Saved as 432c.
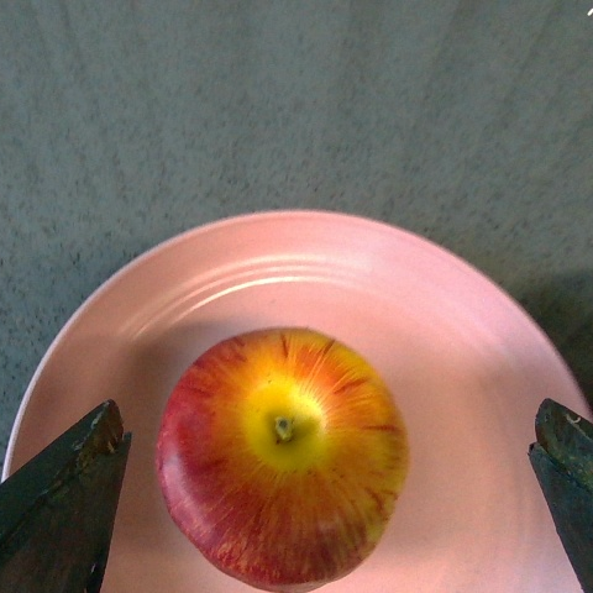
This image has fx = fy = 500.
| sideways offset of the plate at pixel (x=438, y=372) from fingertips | 2 inches to the right |
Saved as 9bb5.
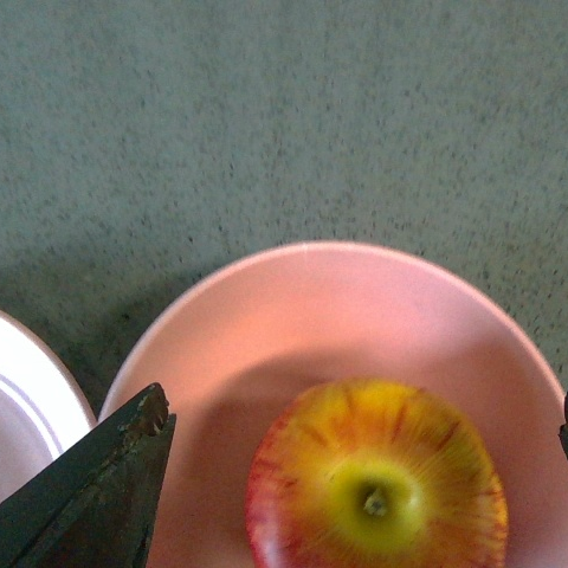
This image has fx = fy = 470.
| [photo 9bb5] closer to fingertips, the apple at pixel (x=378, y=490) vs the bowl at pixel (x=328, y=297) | the apple |
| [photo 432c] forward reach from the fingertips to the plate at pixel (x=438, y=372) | 3 inches |
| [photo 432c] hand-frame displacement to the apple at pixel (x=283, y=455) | 0 inches to the left, 1 inch down, 0 inches forward |
